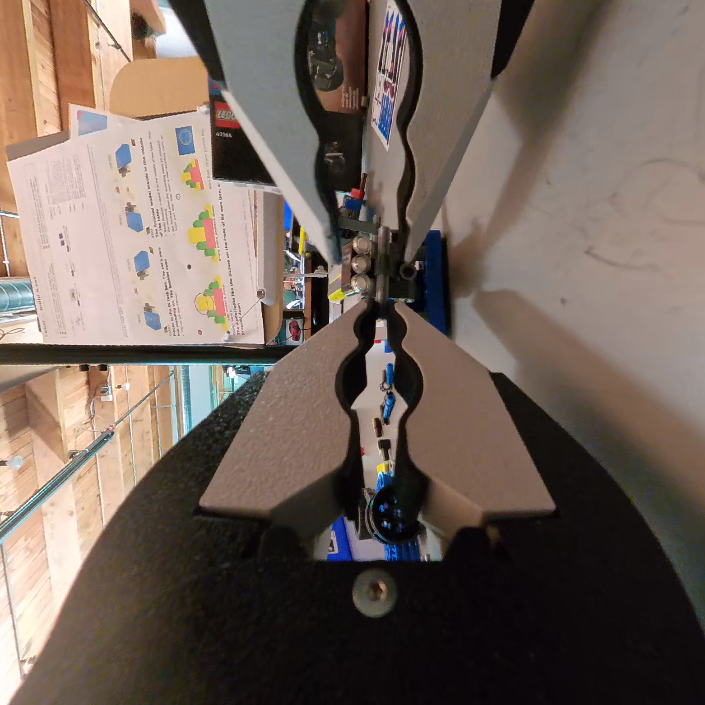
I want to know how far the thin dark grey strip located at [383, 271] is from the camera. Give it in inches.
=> It's 5.7 in away.
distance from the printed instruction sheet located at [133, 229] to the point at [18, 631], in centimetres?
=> They're about 558.8 cm apart.
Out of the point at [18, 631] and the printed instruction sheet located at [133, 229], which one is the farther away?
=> The point at [18, 631] is the more distant one.
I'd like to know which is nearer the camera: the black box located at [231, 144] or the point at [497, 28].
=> the point at [497, 28]
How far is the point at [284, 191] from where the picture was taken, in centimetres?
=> Maybe 12.0 cm.
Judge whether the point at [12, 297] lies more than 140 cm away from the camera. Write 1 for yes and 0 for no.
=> 1
